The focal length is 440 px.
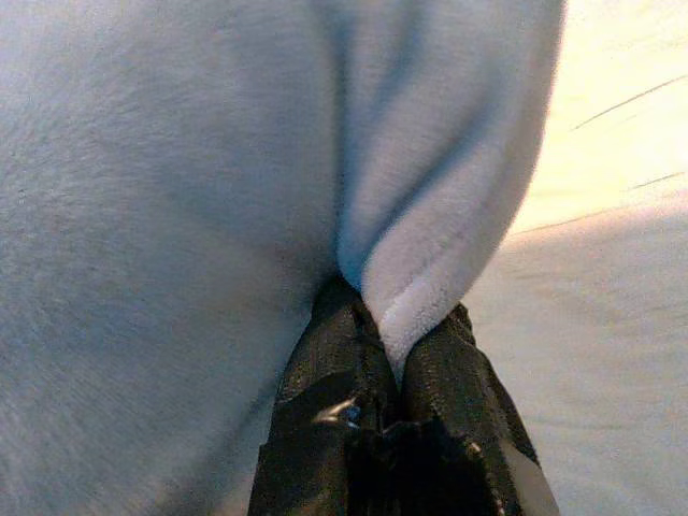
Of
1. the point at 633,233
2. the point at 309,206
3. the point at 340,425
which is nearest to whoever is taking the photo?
the point at 340,425

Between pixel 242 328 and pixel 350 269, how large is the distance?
0.074ft

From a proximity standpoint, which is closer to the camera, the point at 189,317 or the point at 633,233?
the point at 189,317

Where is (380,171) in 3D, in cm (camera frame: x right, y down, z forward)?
(0.6, -1.4, 7.4)

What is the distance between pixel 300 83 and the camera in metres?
0.071

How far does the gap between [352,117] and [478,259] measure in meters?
0.032

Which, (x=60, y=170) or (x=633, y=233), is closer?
(x=60, y=170)

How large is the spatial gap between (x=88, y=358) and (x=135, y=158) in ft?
0.103

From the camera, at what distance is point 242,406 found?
0.077 meters

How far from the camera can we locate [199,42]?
0.067 m

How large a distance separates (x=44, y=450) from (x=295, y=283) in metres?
0.046

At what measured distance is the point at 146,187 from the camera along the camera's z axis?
2.67 inches

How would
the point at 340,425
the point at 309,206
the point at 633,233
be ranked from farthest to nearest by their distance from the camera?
the point at 633,233 > the point at 309,206 > the point at 340,425

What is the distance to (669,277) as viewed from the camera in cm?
25.5

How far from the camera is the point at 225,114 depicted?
0.070 m

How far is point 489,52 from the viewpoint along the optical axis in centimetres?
6.8

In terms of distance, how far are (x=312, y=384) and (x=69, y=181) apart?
4.7 centimetres

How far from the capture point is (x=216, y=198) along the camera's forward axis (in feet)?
0.239

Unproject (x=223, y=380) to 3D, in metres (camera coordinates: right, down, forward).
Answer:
(-0.021, 0.022, 0.077)

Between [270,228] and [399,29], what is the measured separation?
0.039m

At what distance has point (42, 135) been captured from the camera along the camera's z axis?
64 millimetres

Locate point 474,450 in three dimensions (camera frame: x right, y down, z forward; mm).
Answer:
(17, 25, 56)
